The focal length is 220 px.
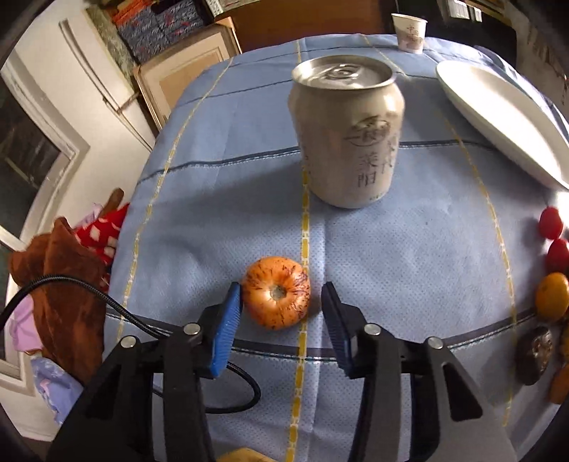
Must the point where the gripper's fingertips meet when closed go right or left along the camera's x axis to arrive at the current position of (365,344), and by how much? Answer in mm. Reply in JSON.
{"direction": "right", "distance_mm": 32}

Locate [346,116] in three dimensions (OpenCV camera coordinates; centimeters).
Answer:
(2.8, -5.2, 8.3)

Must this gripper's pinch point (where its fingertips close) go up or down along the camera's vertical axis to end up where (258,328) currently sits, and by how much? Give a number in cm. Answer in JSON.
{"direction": "down", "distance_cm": 2.4}

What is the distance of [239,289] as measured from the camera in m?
0.118

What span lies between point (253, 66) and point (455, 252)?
0.439m

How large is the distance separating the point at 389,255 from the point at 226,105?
27.5 centimetres

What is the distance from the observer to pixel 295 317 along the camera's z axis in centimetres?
11.2

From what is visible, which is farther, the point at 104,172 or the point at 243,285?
the point at 104,172

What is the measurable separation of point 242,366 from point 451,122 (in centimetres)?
29.3

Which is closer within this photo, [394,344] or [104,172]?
[394,344]

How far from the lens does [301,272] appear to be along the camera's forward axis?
11.8 cm

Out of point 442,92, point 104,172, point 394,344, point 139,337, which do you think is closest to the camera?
point 394,344

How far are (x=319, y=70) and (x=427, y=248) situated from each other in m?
0.125

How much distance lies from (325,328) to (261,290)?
4.4 cm

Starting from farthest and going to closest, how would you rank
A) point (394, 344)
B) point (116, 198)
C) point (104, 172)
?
point (104, 172), point (116, 198), point (394, 344)

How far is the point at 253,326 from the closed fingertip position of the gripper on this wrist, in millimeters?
29

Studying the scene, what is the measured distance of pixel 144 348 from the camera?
67mm

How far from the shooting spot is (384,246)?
0.426 ft

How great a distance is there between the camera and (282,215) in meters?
0.159

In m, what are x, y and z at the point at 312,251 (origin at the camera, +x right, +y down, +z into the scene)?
(0.020, 0.011, 0.141)

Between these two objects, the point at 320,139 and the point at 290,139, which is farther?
the point at 290,139

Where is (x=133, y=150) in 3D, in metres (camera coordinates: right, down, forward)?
(-0.871, -0.496, 1.008)

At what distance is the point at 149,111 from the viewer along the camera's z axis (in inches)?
42.58

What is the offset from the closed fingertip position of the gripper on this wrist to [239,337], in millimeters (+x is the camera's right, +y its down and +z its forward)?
(-27, 31, -3)

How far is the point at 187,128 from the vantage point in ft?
0.820

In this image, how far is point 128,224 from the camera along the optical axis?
19.9 cm

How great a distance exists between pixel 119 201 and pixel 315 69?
1.792 feet
